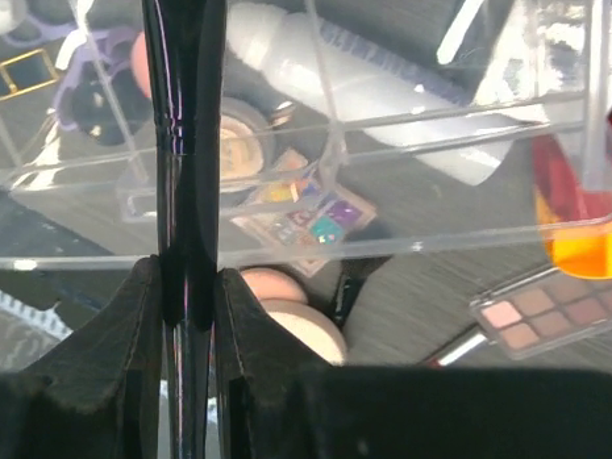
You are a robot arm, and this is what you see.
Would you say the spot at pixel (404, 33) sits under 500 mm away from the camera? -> yes
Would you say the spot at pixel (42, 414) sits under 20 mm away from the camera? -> no
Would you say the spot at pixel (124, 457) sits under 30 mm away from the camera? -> no
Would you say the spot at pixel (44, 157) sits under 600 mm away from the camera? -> yes
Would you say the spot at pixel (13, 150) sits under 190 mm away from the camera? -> no
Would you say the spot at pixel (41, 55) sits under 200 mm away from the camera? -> no
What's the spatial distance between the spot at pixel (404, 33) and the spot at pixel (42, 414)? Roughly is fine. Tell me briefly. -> From the spot at pixel (404, 33) to the spot at pixel (42, 414) it is 311 mm.
